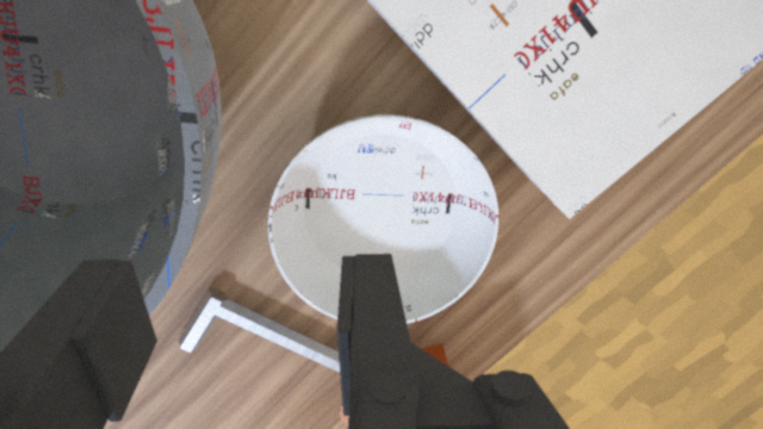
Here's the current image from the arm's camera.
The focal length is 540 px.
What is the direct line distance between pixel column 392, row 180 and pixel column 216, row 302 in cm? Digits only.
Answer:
8.9
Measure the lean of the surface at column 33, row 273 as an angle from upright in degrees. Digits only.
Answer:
14
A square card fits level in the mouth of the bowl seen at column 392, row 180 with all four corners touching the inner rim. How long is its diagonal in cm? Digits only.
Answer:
8.1
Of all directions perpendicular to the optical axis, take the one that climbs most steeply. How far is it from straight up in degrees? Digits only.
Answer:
66
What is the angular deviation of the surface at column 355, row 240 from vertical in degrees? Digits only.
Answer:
90
